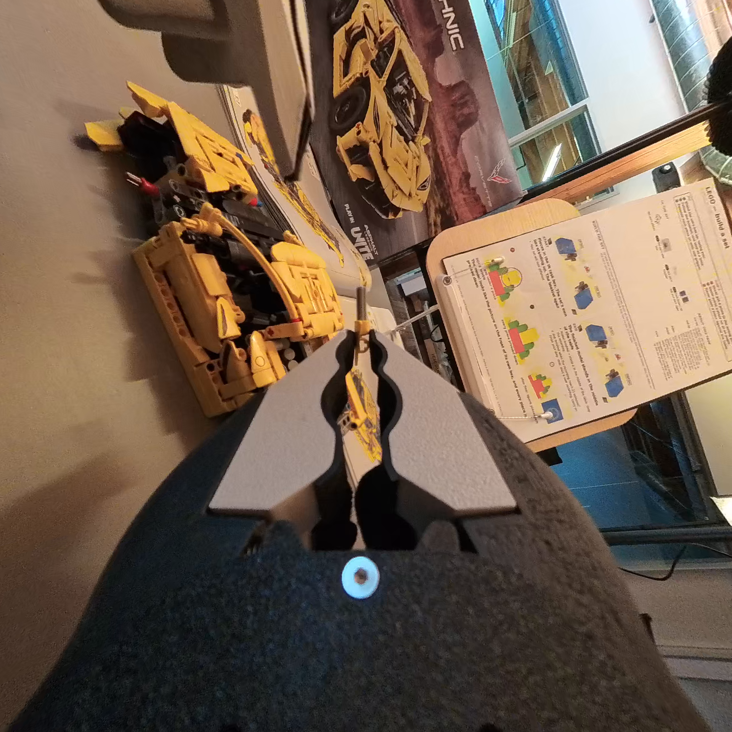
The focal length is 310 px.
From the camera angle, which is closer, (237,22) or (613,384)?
(237,22)

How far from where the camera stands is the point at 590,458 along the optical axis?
12.867ft

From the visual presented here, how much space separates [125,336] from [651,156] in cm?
305.4

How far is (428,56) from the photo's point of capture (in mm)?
415

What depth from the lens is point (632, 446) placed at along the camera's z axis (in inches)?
149.00

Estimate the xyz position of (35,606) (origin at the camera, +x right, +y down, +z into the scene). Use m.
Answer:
(-0.111, 0.081, 0.103)

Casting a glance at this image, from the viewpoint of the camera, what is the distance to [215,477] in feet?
0.229

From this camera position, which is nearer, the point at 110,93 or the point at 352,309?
the point at 110,93

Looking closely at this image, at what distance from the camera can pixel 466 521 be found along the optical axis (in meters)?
0.062

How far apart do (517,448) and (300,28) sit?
165mm

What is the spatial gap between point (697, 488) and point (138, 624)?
4977 millimetres

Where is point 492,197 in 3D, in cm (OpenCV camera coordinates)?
(18.1, -24.2, 44.1)

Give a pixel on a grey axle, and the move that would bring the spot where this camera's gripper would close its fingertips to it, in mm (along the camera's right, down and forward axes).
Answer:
[360,317], offset (-2, -9, -4)

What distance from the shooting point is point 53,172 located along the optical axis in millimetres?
147

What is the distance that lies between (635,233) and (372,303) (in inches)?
15.83

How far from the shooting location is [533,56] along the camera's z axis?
3.647 metres

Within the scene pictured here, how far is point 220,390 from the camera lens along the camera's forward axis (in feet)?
0.574

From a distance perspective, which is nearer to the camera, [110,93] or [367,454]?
[110,93]
